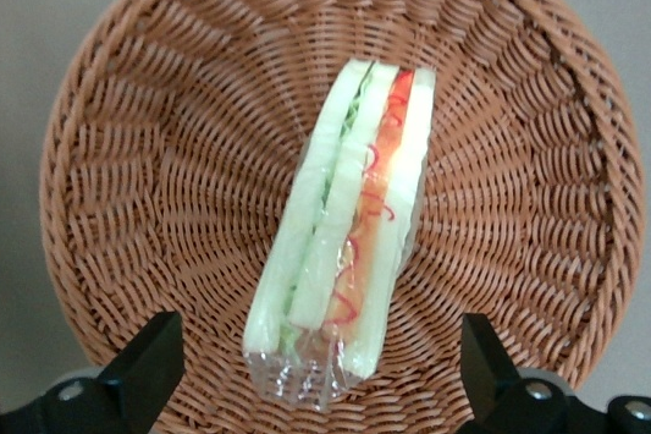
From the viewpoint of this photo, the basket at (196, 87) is 26.5 centimetres away.
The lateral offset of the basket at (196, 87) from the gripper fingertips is 8.0 centimetres to the left.
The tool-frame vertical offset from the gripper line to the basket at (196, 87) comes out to 7.9 centimetres up.
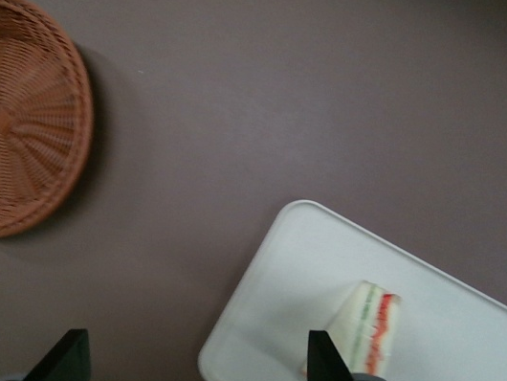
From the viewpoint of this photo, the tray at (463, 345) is 43.3 centimetres away.
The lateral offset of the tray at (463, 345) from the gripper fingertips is 28.9 centimetres to the right.
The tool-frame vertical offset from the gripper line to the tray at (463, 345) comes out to 14.3 centimetres down.
